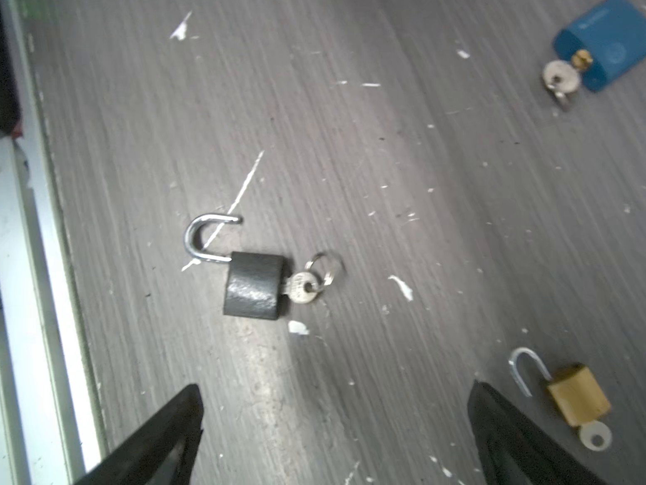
Q: How far above or below the gripper's pointing line does the black padlock at (254,270) sit in the in-hand camera?
A: 0.7 centimetres up
Q: How far from the tips of my gripper is the silver key at (302,285)?
A: 6.5 centimetres
Q: how far is the hand from the small brass padlock at (574,388) at the finger tips
A: 12.0 centimetres
Q: How far left/right must the TCP travel to sit in line with the black padlock at (254,270)?
A: 4.2 centimetres left
Q: Tool tip moves 2 centimetres along its heading. Still short of the black padlock at (254,270) afterwards?
A: yes
